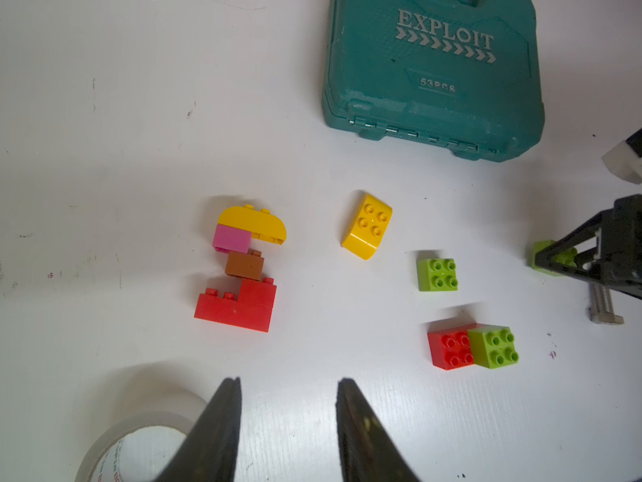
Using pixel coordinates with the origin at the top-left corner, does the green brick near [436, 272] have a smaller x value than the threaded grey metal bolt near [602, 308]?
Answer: Yes.
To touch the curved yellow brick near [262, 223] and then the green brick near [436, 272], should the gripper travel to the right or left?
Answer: Right.
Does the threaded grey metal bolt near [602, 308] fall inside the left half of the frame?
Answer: No.
